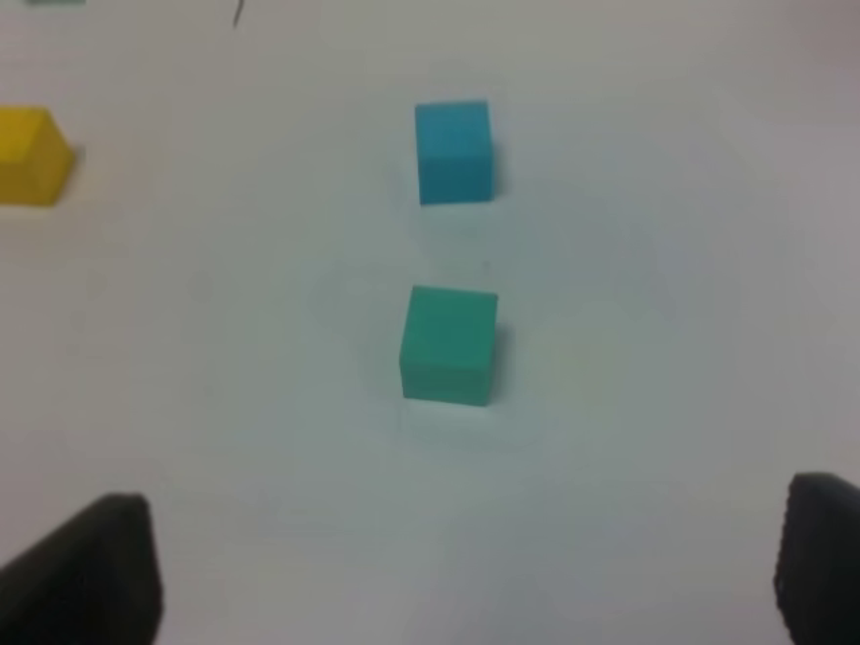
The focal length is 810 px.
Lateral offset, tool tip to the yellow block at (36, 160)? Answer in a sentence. To line the gripper up with the yellow block at (36, 160), it needs to move 21.2 cm left.
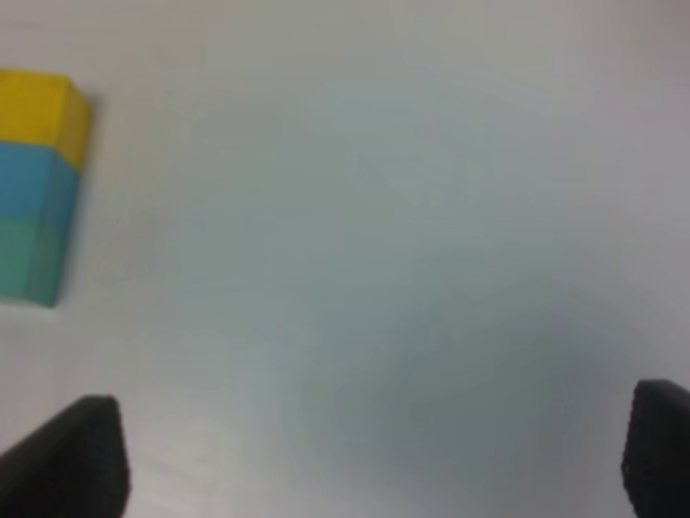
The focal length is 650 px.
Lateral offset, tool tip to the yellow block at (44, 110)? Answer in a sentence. To line the gripper up with the yellow block at (44, 110), it needs to move 16.3 cm left.
